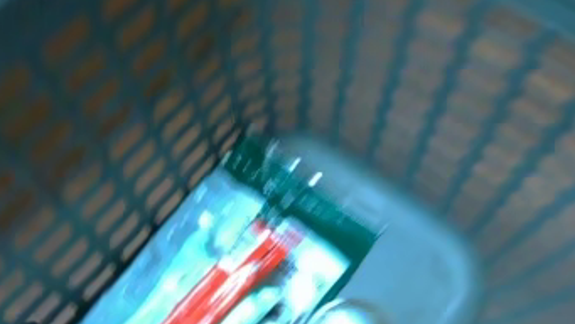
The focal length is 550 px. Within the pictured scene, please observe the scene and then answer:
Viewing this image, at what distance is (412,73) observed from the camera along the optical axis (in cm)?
33.9

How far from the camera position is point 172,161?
40.4 centimetres

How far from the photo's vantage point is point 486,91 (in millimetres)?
308

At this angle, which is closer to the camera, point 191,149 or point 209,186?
point 191,149

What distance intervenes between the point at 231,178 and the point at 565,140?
0.26 metres

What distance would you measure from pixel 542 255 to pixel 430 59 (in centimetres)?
13.5

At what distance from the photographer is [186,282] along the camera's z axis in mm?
382

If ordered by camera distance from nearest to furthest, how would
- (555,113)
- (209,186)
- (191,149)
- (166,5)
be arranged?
(555,113) < (166,5) < (191,149) < (209,186)

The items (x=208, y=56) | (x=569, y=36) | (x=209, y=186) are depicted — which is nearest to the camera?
(x=569, y=36)

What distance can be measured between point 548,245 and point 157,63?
0.844 feet

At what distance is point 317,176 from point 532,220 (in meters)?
0.18

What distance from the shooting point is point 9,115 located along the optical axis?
27.3cm

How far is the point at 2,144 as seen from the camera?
0.911 feet

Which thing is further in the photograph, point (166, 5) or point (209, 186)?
point (209, 186)

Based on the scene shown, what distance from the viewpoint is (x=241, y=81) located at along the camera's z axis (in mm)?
415

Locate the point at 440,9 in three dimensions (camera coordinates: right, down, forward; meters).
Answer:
(0.083, -0.082, 0.287)

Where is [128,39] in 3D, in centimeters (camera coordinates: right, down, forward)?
(-8.6, -6.7, 30.8)

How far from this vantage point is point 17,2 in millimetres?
246

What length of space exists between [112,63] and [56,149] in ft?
0.18

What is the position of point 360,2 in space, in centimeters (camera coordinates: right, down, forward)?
(4.4, -9.5, 32.3)

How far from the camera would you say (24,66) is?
0.27 m

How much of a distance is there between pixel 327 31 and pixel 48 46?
0.17 meters
